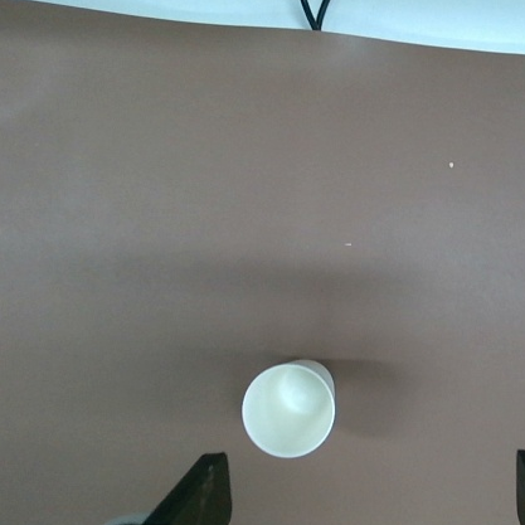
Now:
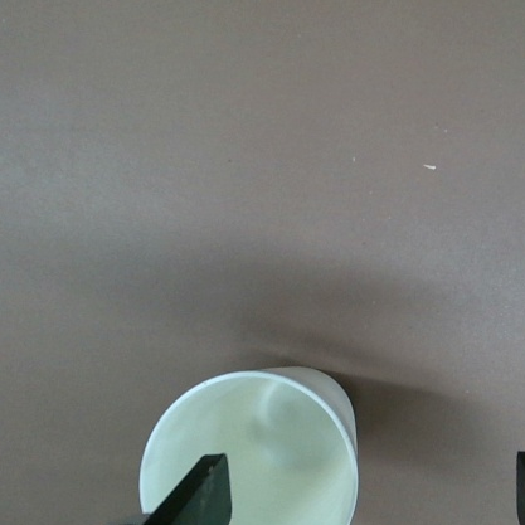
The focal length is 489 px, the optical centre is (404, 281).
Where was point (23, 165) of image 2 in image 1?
[134, 282]
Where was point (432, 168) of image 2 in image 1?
[351, 246]
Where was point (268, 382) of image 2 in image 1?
[287, 371]
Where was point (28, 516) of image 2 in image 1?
[176, 462]
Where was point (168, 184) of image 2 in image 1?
[214, 278]
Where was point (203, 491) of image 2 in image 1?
on the gripper
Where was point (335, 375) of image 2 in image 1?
[320, 361]
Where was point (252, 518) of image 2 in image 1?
[293, 434]
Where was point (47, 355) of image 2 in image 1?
[168, 379]
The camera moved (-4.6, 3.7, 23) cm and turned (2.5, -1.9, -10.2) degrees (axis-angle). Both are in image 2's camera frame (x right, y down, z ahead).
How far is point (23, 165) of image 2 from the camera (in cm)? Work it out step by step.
In image 1: (134, 282)
Lens distortion: too large to triangulate
Depth ~ 25.5 cm
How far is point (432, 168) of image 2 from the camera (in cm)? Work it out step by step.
In image 1: (351, 246)
Lens distortion: small
Without the rotation = (351, 246) rotated by (-2.5, 1.9, 10.2) degrees = (372, 260)
Shift in y = 260 - 168 = 92 px
Pixels from centre = 260 - 281 = -21 px
Depth = (focal length * move down - pixels from centre * move ahead) / shift = (489 * 3.7 - (-21) * 23) / 92 = (1809.3 - (-483)) / 92 = 2292.3 / 92 = 24.9 cm
